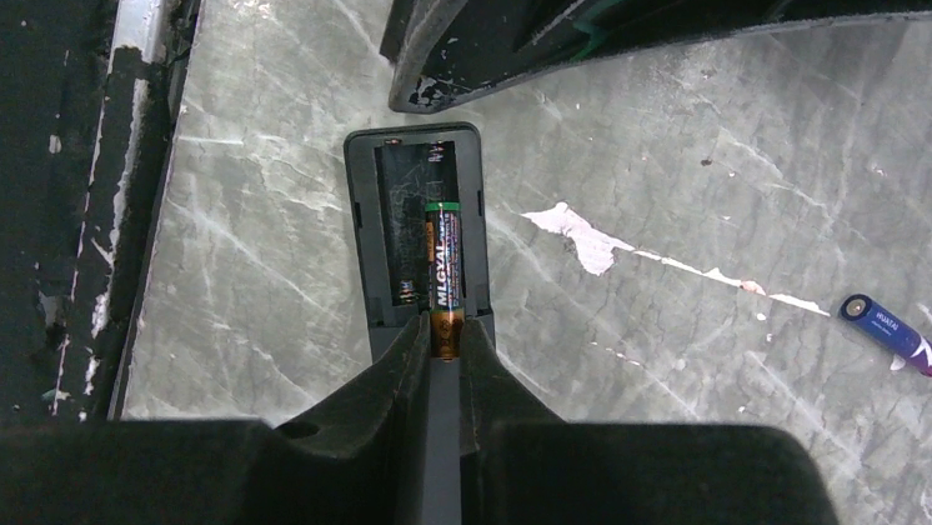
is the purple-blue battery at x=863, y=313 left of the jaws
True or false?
False
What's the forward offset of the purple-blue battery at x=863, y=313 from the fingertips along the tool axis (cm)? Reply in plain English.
The approach depth from the fingertips to the purple-blue battery at x=863, y=313 is about 2.1 cm.
